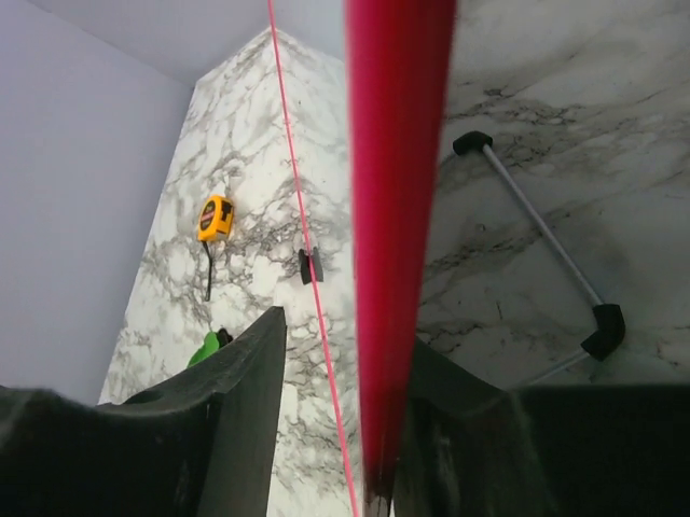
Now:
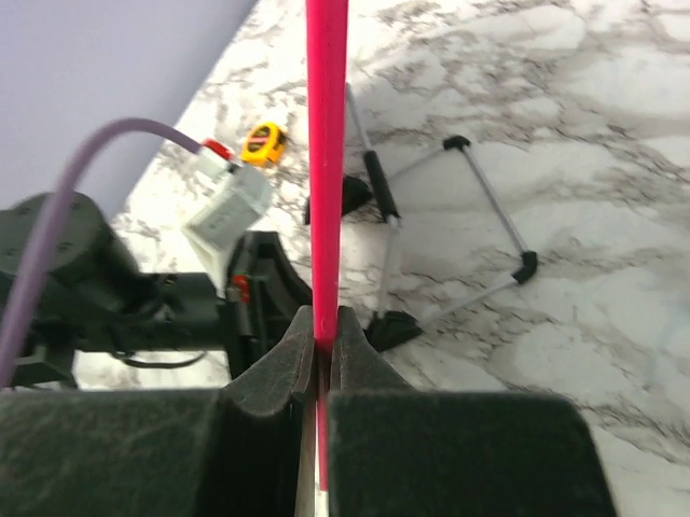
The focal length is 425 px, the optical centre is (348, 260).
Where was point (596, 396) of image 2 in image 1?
hidden
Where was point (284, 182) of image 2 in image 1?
[231, 256]
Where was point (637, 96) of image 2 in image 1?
[503, 49]
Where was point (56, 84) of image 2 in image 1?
[33, 233]
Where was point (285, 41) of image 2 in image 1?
[214, 122]
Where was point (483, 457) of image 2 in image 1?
on the gripper
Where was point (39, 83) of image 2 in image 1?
[18, 237]
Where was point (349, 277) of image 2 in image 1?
[295, 334]
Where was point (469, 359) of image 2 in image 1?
hidden
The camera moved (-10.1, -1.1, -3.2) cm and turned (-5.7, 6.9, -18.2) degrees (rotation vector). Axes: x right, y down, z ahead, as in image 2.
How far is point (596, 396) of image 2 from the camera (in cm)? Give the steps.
Match in image 1: hidden, so can't triangulate
Depth: about 24.9 cm
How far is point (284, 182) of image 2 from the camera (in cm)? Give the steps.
Match in image 1: (231, 256)
Lens distortion: small
With the camera's turn undone = (231, 256) rotated by (5.7, -6.9, 18.2) degrees = (188, 166)
Disparity in x = 188 - 284 = -96 px
Pixels from centre = 188 - 348 = -160 px
Depth = (focal length * move right - pixels from centre * move ahead) / disparity = (425 * (-10.1) - (-160) * (-3.2)) / (-96) = (-4292.5 - 512) / (-96) = -4804.5 / (-96) = 50.0 cm
